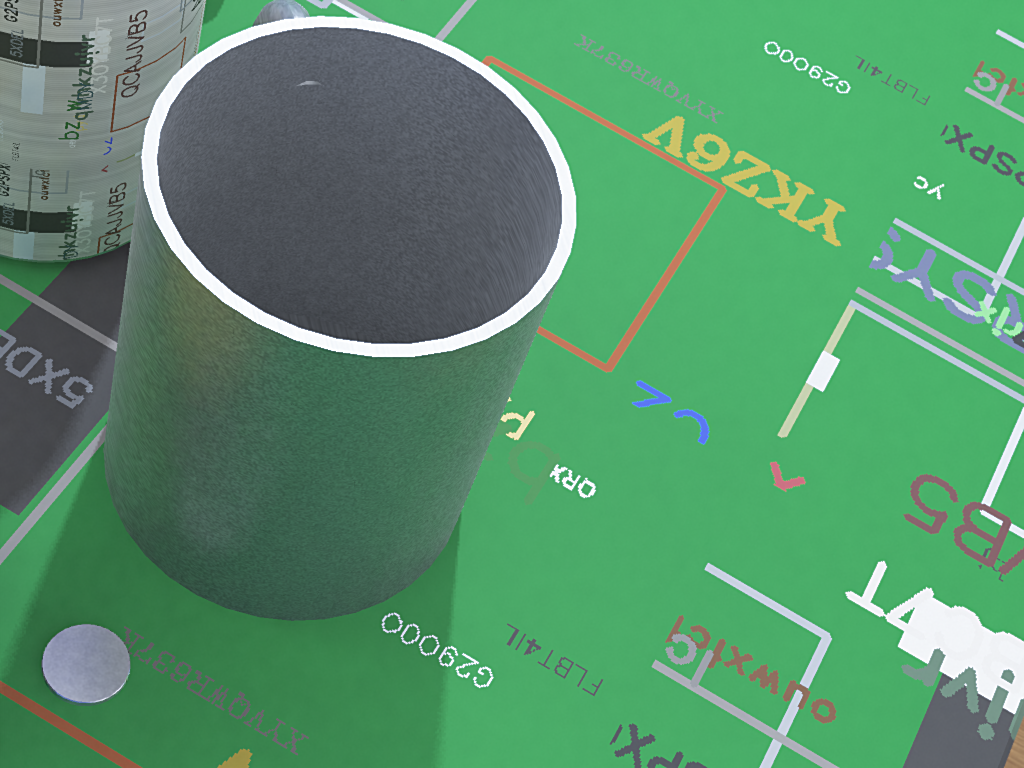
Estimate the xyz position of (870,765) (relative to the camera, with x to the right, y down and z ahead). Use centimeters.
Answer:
(8.9, 9.5, 48.8)

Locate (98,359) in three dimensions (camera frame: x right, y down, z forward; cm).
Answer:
(-10.6, -0.6, 50.2)

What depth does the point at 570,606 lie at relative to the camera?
0.494 meters

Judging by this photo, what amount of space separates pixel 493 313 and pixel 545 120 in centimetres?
13.4

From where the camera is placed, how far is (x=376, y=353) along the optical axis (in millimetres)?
385

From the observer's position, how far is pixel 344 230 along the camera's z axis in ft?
1.609

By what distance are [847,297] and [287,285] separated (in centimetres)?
17.0

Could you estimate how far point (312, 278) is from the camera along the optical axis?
1.663ft

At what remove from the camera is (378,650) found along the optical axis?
1.555 feet

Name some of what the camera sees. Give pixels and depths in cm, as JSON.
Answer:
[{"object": "coin", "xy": [85, 665], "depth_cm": 45.2}]

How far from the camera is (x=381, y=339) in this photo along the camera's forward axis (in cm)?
51.9

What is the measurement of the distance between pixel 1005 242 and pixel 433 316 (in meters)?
0.204

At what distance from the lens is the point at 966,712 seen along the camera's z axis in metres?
0.504

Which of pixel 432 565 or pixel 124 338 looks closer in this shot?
pixel 124 338

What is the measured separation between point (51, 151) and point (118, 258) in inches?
2.06

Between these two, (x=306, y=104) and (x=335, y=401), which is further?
(x=306, y=104)

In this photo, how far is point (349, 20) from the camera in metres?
0.435
